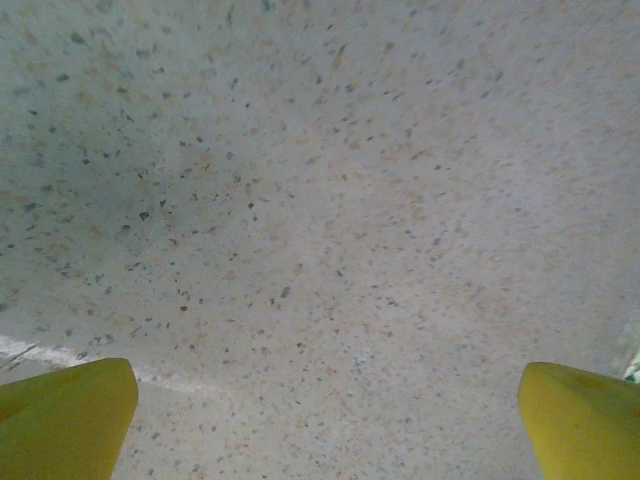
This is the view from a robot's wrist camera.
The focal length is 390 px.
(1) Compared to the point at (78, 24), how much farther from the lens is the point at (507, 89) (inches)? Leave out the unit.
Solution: 3.3
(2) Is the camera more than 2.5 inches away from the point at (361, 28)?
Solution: Yes.
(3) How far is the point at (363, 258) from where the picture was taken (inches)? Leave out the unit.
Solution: 7.0
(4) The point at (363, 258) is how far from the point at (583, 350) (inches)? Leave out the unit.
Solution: 11.0
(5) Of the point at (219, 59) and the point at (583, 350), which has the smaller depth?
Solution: point at (219, 59)
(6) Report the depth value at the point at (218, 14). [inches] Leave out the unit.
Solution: 4.7
